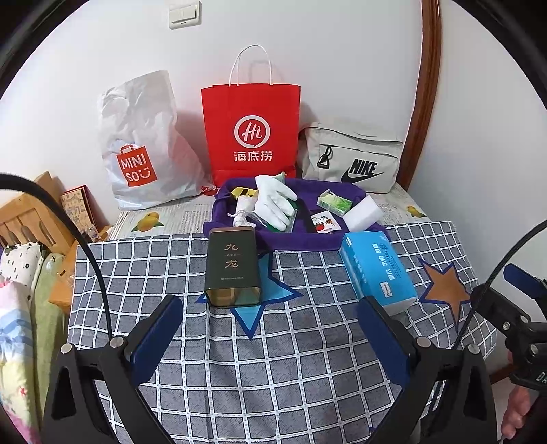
- Is the green packet at (333, 202) farther from the camera than the white sponge block at (362, 215), or is it the other way around?
= green packet
- how far away is the white Miniso plastic bag at (140, 143) from the camera in this shot
Report lengths in centimetres. Roughly is fine.
= 34
- For the purple cloth at (284, 239) and the red paper bag at (251, 137), whose distance to the camera is larger?
= red paper bag
- Find the distance between the dark green tin at (233, 266) and the camera. Report lengths in centimetres. Roughly is fine.
= 30
- Does the camera see the blue tissue pack at (376, 270) from a shorter distance than the white glove at (274, 202)?
= yes
- Which object has the greater depth, the grey Nike bag at (352, 157) or the spot at pixel (197, 328)?
= grey Nike bag at (352, 157)
- Of the spot at pixel (238, 204) and the spot at pixel (356, 264), which has the smaller depth?
= spot at pixel (356, 264)
